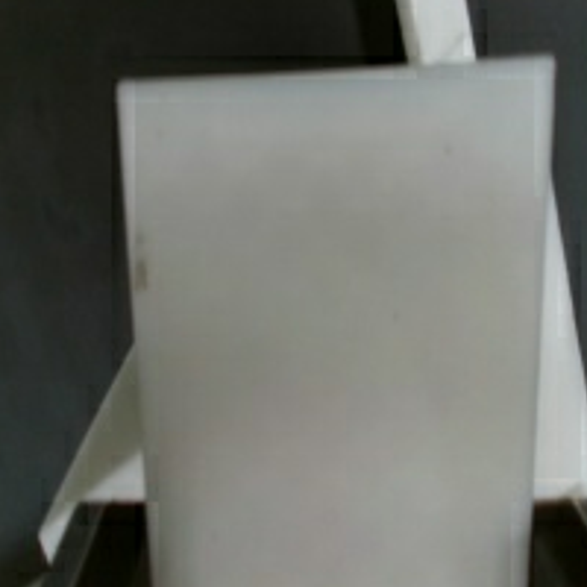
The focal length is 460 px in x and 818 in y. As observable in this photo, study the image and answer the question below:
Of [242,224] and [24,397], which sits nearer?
[242,224]

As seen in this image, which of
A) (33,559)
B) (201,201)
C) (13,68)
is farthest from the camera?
(33,559)

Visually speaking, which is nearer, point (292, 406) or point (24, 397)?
point (292, 406)

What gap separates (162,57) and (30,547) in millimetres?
174

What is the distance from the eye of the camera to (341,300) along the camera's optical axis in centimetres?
7.2

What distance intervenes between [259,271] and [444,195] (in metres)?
0.029

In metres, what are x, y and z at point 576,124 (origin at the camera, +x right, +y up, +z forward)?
(0.138, 0.046, 0.223)

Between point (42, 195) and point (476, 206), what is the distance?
22.4 cm

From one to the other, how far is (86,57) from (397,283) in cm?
19.9

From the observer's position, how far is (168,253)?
2.79 inches

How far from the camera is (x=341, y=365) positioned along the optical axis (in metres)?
0.073

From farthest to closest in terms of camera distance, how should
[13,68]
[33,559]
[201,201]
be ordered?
[33,559], [13,68], [201,201]

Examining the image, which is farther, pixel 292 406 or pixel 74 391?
pixel 74 391

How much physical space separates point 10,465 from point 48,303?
6.0 cm

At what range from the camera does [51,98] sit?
22.5cm

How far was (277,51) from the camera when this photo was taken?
220 mm

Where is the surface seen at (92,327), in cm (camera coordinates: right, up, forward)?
(-10.4, -1.0, 24.5)

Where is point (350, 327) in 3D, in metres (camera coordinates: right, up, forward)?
(0.009, -0.003, 0.072)

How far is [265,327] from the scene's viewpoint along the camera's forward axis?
0.072 m

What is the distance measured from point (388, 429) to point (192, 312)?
33 millimetres

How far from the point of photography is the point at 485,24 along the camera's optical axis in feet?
0.711

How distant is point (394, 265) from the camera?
71 millimetres

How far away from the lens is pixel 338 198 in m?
0.069
